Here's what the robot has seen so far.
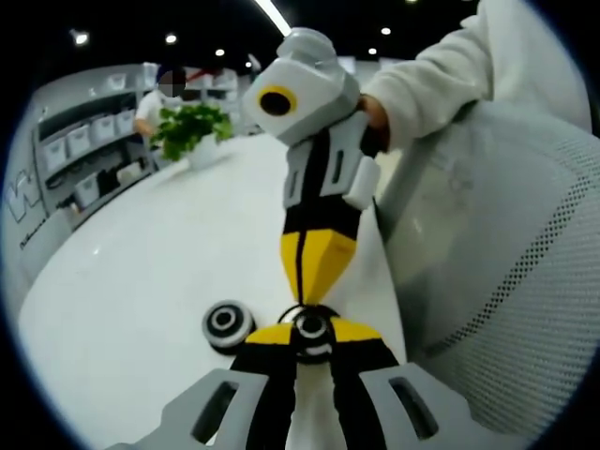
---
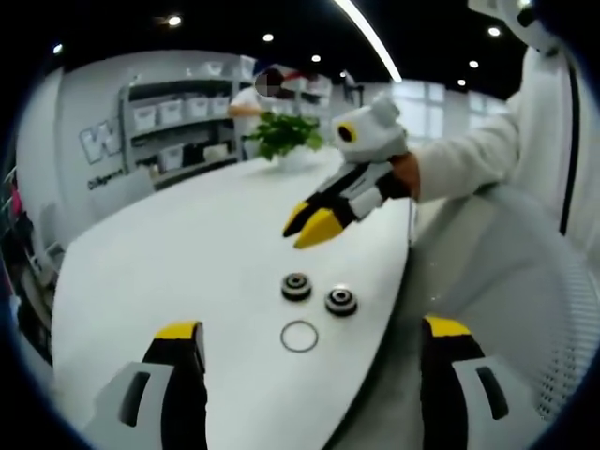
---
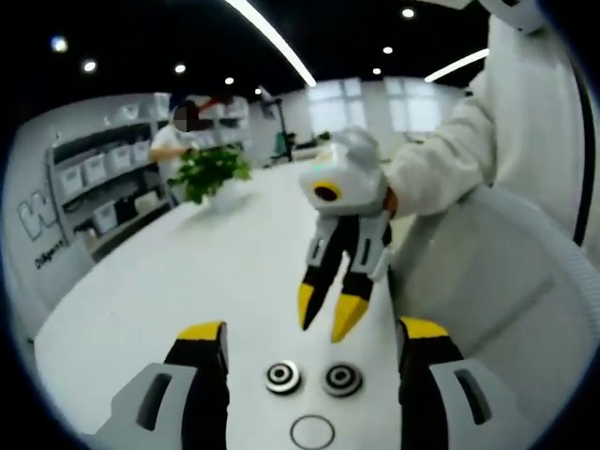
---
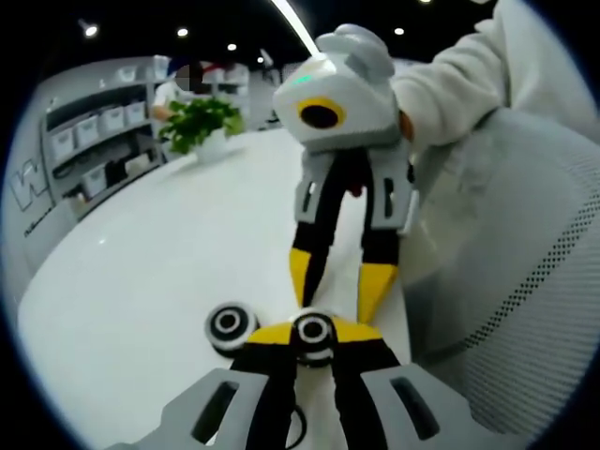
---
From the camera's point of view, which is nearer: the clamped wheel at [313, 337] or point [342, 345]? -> Point [342, 345]
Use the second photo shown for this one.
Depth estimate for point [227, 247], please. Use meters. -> 0.389 m
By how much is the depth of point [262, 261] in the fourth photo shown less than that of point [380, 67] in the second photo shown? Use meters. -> 3.293 m
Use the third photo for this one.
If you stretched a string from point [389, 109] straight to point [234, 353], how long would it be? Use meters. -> 5.196 m
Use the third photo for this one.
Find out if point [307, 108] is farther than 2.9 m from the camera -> Yep
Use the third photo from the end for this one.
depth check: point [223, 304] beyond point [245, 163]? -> Nope
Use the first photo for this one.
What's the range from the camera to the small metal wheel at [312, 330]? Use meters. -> 0.121 m
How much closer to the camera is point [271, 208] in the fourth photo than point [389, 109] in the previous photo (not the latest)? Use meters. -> 3.551 m
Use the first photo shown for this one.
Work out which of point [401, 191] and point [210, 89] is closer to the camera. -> Point [401, 191]
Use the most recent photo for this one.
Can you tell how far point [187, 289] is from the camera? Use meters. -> 0.181 m
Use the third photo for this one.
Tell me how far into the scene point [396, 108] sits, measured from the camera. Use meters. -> 3.814 m
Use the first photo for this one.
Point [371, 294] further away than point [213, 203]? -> Nope
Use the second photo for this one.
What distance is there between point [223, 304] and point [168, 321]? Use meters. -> 0.097 m
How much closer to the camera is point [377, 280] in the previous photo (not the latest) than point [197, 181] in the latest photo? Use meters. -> 0.349 m
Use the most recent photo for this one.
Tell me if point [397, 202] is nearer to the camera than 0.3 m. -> Yep
